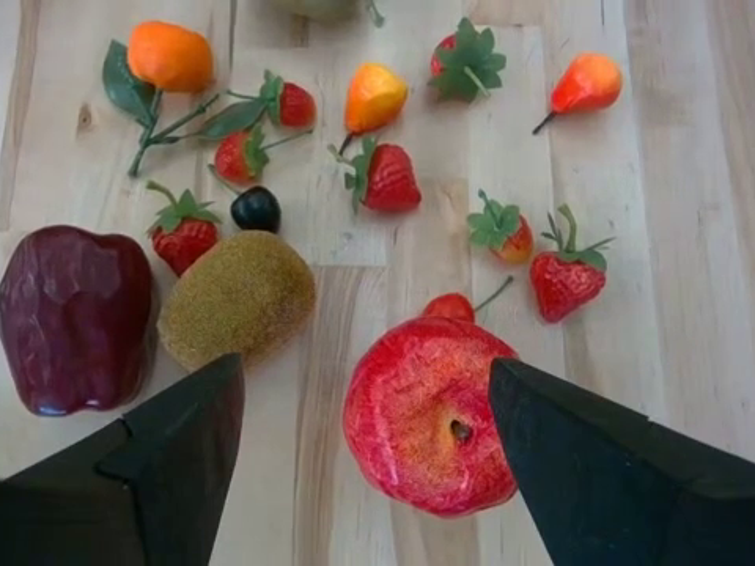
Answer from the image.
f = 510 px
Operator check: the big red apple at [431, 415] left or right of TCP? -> right
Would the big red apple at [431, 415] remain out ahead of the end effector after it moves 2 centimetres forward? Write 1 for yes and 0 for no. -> 1
